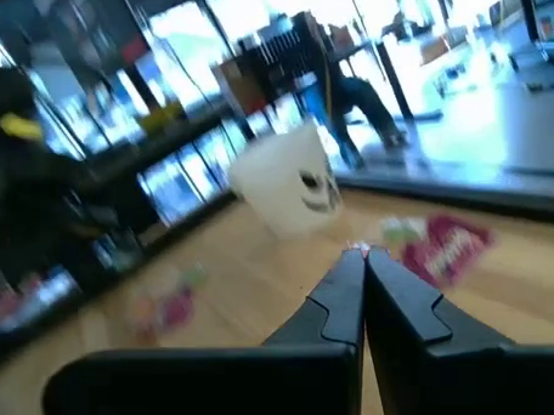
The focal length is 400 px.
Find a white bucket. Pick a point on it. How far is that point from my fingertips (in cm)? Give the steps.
Where the fingertips would meet: pixel (365, 265), depth ≈ 10.9 cm
White bucket: pixel (282, 180), depth ≈ 49.3 cm
Forward = object depth − fingertip depth = 49.3 − 10.9 = 38.4 cm
Right of the fingertips ≈ -6.5 cm
Down from the fingertips ≈ -4.0 cm
Total distance = √(forward² + right² + down²) = √(38.4² + (-6.5)² + (-4.0)²) = 39.2 cm
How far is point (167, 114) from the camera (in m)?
1.22
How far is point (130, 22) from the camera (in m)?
1.06
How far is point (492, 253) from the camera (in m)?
0.34
